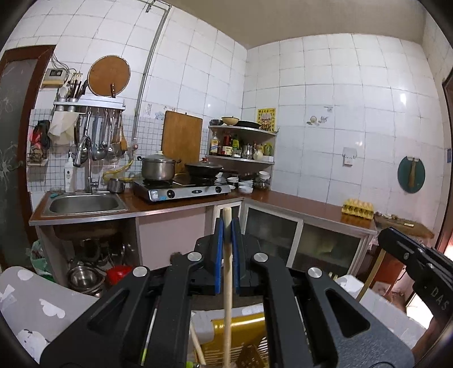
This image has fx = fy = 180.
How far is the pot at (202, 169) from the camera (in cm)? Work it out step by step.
True span ≈ 30.4 cm
Edge pixels: (185, 166), (223, 168)
Apparent span = √((223 − 185)² + (168 − 166)²) = 38 px
Depth = focal length × true span ÷ apparent span = 180 × 30.4 ÷ 38 = 144.0 cm
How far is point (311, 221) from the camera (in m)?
1.09
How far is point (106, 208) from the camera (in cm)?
77.5
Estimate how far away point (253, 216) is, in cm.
144.9
